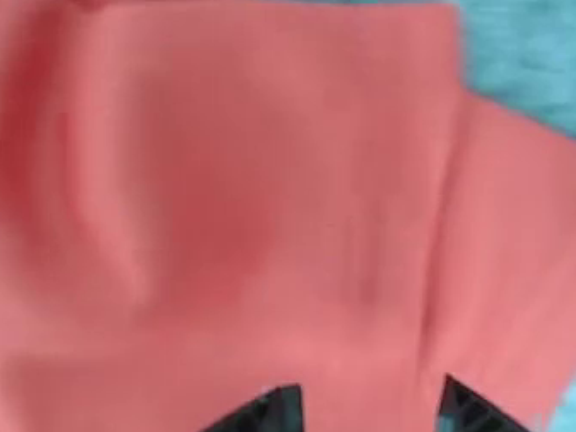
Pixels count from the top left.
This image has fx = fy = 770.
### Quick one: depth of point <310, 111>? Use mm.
140

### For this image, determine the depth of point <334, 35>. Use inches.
5.4

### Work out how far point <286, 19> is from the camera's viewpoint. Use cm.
13.6

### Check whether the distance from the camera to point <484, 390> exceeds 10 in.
No.

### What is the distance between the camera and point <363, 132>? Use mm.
139

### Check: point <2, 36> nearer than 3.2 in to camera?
No.

